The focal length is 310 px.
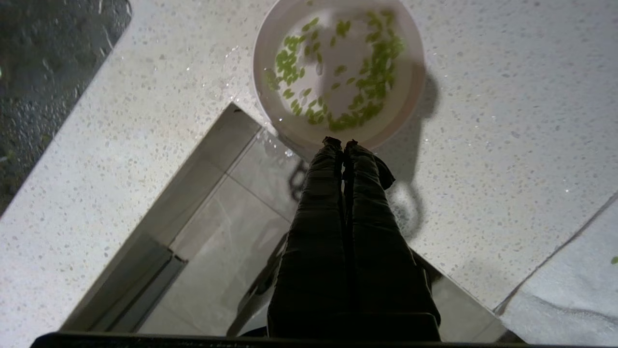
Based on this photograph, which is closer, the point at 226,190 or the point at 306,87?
the point at 306,87

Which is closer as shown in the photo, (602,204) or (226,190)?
(602,204)

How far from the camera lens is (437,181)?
0.28 metres

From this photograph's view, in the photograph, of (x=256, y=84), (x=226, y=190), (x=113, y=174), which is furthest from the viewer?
(x=226, y=190)

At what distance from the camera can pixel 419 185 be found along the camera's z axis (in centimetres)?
28.1

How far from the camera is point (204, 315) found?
1413 millimetres

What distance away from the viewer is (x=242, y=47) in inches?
10.02

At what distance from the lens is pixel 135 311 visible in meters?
0.92

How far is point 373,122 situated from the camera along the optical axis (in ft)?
0.82

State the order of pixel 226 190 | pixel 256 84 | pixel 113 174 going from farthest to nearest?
pixel 226 190 > pixel 113 174 > pixel 256 84

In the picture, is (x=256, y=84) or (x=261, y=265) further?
(x=261, y=265)

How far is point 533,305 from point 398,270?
30.8 centimetres

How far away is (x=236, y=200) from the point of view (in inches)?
49.91

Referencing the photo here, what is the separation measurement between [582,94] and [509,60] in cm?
7.2

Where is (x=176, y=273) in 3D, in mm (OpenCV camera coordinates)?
(-512, 367, 1226)

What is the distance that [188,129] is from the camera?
0.27 metres

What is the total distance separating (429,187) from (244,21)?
21.1 cm

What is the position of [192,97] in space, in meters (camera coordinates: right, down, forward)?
(-0.097, -0.068, 0.262)

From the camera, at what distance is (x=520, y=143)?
0.27 meters

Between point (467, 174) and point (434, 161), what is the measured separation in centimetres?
3.3

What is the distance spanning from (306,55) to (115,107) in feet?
0.54

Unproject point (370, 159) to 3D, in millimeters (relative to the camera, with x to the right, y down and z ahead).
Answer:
(25, -8, 127)

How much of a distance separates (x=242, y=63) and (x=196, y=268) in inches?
49.76
